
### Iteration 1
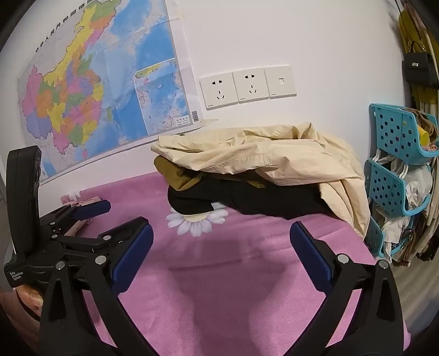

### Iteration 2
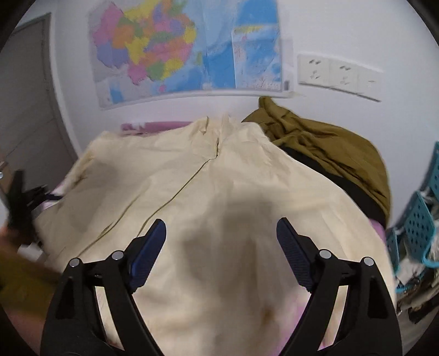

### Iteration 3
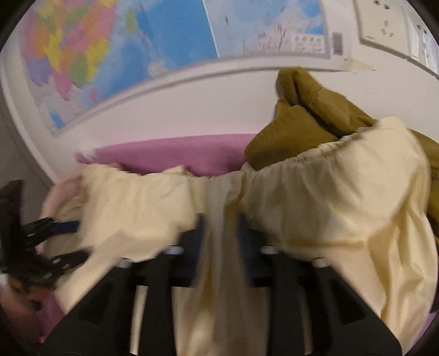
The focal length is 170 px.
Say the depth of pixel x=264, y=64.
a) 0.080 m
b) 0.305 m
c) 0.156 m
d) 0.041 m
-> c) 0.156 m
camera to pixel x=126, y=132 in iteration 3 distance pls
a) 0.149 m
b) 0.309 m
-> b) 0.309 m
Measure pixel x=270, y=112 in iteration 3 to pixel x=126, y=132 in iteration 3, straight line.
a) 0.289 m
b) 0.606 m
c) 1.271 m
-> a) 0.289 m
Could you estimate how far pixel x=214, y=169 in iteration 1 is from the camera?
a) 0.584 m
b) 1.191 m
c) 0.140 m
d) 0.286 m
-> d) 0.286 m
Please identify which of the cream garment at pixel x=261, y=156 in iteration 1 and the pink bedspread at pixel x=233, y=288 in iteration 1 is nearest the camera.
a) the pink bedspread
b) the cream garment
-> a) the pink bedspread
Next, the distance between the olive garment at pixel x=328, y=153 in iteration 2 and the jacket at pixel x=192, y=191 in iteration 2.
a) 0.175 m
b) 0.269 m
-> b) 0.269 m
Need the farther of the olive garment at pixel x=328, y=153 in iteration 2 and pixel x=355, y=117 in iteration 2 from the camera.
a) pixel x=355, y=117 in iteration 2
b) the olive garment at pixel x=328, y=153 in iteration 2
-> a) pixel x=355, y=117 in iteration 2
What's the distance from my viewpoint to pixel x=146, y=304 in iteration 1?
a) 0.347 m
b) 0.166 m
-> b) 0.166 m
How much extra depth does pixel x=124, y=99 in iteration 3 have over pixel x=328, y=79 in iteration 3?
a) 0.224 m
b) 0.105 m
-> b) 0.105 m
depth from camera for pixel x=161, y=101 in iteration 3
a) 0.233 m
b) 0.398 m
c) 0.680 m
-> a) 0.233 m
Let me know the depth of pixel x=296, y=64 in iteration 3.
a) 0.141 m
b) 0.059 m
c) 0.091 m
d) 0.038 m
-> a) 0.141 m
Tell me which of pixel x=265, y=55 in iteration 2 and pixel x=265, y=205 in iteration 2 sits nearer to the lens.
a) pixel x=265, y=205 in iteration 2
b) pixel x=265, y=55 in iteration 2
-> a) pixel x=265, y=205 in iteration 2
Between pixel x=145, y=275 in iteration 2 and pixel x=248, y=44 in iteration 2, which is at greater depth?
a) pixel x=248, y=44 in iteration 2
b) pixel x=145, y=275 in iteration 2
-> a) pixel x=248, y=44 in iteration 2
